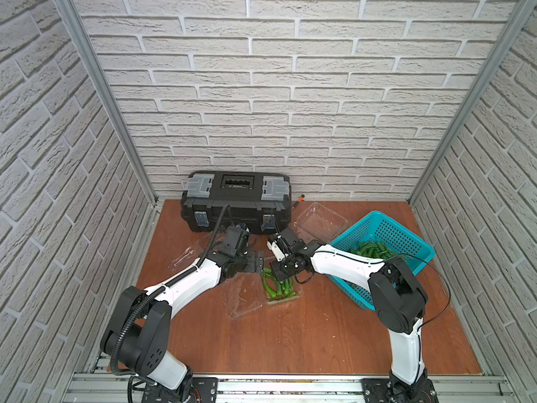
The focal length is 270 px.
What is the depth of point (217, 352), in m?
0.827
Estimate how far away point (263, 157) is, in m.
1.108
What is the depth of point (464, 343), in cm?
85.3
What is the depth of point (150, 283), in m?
0.977
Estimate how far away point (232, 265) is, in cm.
67.3
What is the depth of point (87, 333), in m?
0.837
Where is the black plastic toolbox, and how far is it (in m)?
(212, 199), 0.988 m
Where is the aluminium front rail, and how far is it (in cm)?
(236, 393), 76.7 cm
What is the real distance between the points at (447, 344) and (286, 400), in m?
0.531
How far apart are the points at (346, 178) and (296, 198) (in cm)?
23.5
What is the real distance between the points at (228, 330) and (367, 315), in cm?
45.9
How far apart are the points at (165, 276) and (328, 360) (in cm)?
62.0
